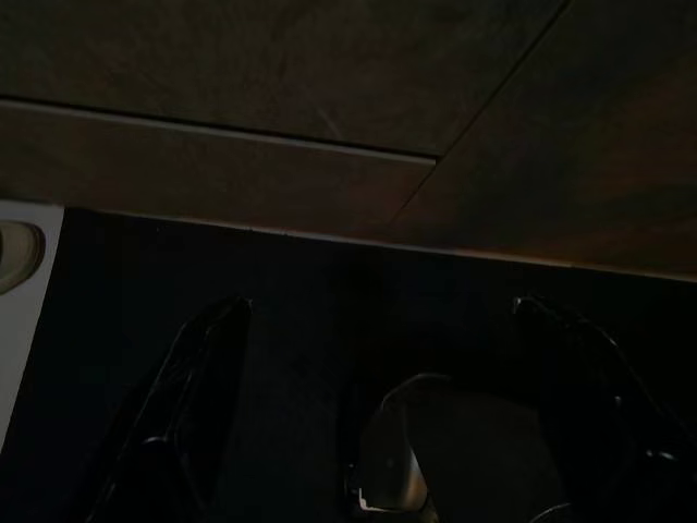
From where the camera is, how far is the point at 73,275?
2.237ft

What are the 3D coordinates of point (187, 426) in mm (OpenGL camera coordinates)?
(-26, -27, -69)

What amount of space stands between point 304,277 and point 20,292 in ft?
1.414

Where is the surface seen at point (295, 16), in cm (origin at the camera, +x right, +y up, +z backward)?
(-3.1, 13.6, -25.5)

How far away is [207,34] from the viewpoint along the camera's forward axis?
0.899 feet

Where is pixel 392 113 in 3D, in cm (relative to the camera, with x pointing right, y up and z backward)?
(3.2, 10.8, -34.1)

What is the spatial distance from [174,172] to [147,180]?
5.5 cm

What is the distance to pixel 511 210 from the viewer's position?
52.0 centimetres

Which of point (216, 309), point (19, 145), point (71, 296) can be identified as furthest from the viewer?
point (71, 296)

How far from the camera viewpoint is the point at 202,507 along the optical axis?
0.073m

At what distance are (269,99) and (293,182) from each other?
0.519ft

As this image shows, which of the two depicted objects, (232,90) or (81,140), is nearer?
(232,90)

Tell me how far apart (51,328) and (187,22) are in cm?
58.9

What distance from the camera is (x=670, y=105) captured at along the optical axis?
30.0cm

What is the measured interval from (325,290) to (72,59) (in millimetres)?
477

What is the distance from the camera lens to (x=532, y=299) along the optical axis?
10.1 centimetres

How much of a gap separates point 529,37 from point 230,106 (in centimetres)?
22.0

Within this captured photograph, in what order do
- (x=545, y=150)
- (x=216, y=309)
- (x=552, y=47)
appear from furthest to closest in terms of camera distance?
(x=545, y=150) → (x=552, y=47) → (x=216, y=309)

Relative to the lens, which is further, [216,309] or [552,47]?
[552,47]

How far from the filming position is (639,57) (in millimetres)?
263

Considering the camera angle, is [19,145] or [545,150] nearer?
[545,150]

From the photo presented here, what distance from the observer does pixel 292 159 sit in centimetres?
43.2

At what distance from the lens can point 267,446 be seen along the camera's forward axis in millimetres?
667
